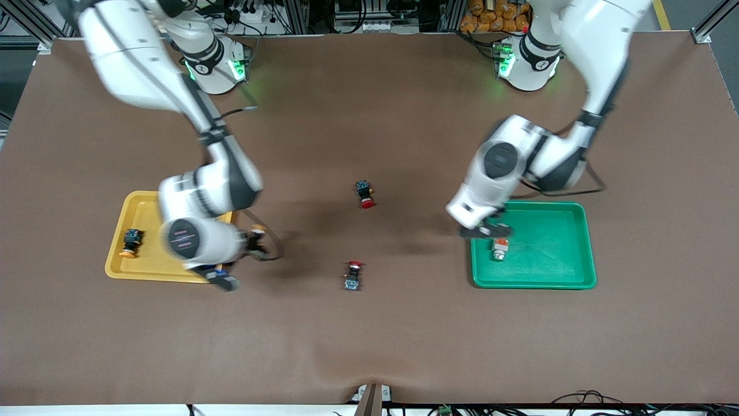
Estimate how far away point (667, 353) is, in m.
0.974
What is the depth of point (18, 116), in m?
1.261
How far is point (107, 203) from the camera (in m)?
1.156
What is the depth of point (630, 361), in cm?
96.8
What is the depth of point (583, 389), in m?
0.951
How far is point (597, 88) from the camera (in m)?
0.635
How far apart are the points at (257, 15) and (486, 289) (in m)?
2.105
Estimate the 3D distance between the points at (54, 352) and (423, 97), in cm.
129.5
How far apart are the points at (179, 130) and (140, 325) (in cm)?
61.0
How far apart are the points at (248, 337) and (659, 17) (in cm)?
302.4
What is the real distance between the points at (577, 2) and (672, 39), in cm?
106.8
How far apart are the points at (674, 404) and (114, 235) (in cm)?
155.8
